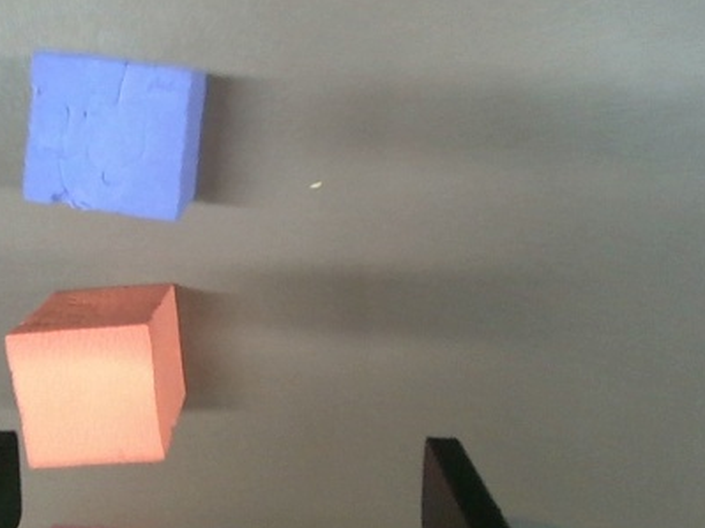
Answer: to be horizontally centred in the photo, the purple-blue cube located at [115, 124] moves right.
Horizontal centring requires the orange block located at [96, 354] to move toward the right.
Vertical direction of the purple-blue cube located at [115, 124] from the orange block located at [96, 354] in the frame: up
